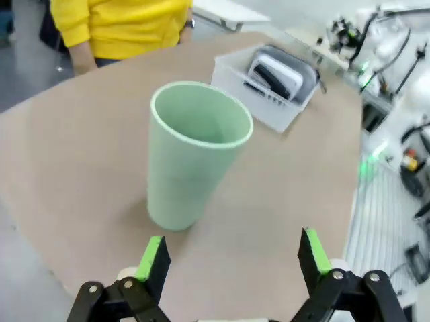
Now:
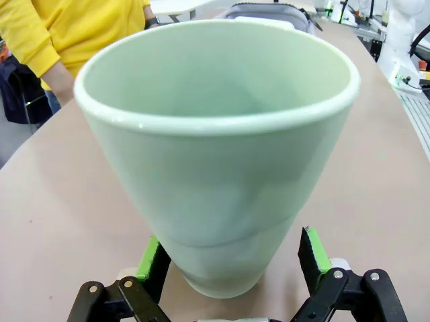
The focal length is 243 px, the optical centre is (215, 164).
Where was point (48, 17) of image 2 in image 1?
out of view
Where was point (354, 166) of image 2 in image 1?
[283, 195]
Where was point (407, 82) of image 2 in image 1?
[388, 161]
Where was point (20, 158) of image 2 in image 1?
[64, 91]
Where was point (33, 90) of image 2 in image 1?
hidden
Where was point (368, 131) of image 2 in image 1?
[310, 179]
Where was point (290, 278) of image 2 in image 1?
[206, 234]
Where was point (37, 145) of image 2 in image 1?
[80, 88]
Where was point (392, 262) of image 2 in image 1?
[275, 261]
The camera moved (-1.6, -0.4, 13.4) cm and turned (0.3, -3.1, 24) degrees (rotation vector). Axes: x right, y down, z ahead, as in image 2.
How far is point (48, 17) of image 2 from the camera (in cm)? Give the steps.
Same point in image 1: out of view, so can't triangulate
Estimated depth ≈ 37.7 cm
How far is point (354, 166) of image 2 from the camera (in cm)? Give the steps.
Same point in image 1: (283, 195)
Lens distortion: too large to triangulate
Estimated depth ≈ 24.9 cm
